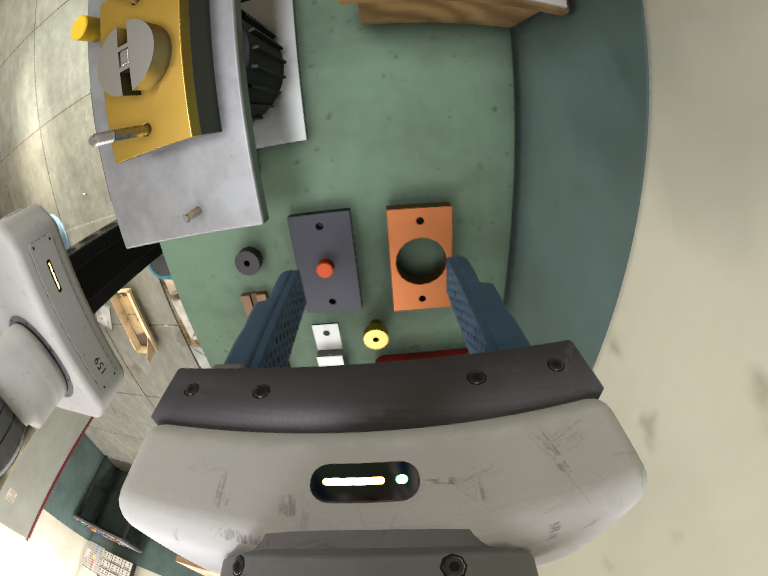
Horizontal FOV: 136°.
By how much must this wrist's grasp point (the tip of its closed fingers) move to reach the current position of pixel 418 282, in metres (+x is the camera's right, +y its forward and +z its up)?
(0.038, 0.149, 0.001)

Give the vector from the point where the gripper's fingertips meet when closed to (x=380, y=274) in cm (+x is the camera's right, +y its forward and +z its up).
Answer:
(0.2, 15.8, 0.9)

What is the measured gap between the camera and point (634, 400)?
0.438 feet

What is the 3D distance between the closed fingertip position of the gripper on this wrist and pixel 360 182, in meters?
0.144

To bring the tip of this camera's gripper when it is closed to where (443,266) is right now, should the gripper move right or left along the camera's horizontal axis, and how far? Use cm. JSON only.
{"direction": "right", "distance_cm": 6.2}

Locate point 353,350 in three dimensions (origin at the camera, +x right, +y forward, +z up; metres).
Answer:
(-0.035, 0.370, -0.072)

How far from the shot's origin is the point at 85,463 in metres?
1.945

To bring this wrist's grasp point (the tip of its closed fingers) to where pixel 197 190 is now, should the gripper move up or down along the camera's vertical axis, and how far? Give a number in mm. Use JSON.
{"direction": "up", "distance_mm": 58}

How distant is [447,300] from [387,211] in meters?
0.109

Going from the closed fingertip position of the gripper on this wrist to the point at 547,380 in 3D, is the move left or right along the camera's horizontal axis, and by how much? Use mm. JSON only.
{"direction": "right", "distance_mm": 42}

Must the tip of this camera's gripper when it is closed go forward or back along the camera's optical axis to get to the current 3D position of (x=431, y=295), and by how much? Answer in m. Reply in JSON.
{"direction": "forward", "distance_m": 0.152}

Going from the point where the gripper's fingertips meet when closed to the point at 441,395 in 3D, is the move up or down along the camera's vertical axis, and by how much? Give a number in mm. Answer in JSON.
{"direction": "down", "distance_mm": 27}

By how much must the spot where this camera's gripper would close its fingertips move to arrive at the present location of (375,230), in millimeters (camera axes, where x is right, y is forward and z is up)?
(-3, 135, 50)

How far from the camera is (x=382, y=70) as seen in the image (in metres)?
0.227

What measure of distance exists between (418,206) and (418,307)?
102mm

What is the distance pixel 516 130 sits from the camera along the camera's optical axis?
25.7 centimetres

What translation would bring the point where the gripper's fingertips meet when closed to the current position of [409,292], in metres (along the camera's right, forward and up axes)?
(0.030, 0.150, -0.008)

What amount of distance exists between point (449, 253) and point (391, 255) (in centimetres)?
5.4

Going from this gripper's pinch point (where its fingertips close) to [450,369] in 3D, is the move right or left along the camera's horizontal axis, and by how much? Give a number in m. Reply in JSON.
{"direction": "right", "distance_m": 0.021}

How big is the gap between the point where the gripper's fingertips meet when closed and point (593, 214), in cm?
13.9
